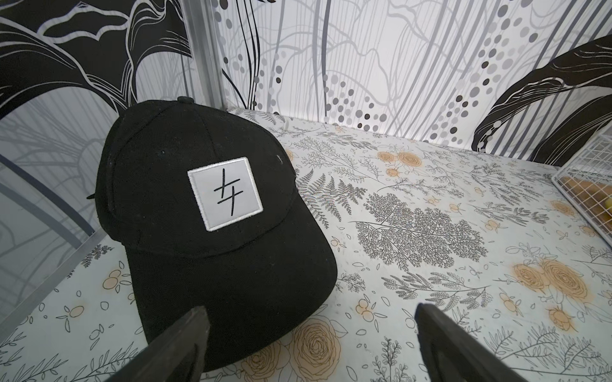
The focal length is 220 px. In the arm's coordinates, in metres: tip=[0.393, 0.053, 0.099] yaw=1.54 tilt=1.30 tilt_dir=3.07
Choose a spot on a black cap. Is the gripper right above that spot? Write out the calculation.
Black cap: at (224, 242)
Going straight down, the gripper lands at: (295, 365)
Gap right in the picture: about -0.064 m
Gap up in the picture: about 0.070 m
Picture right, in the arm's axes = (cos(yaw), sin(yaw)) = (cos(1.54), sin(1.54)) = (0.031, 1.000)
Picture up, in the arm's axes = (-sin(yaw), cos(yaw)) = (-1.000, 0.031)
Move = gap right * picture right + gap up * picture up = -0.064 * (0.031, 1.000) + 0.070 * (-1.000, 0.031) = (-0.072, -0.062) m
New position = tip + move = (0.393, 0.053) + (-0.072, -0.062) = (0.321, -0.009) m
Distance to move = sqrt((-0.072)^2 + (-0.062)^2) = 0.095 m
Lined up (within 0.02 m)? 0.095 >= 0.02, so no
